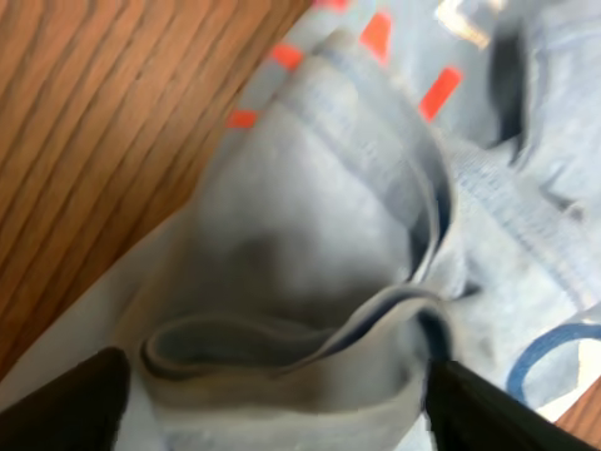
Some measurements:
How should I move — left/right, up/down — so the gripper aims at the cloth located at [385, 242]?
right 3.4 cm and up 1.2 cm
How much further along its pointing direction must the tool tip go to reach the level of the cloth located at [385, 242]?
4.1 cm
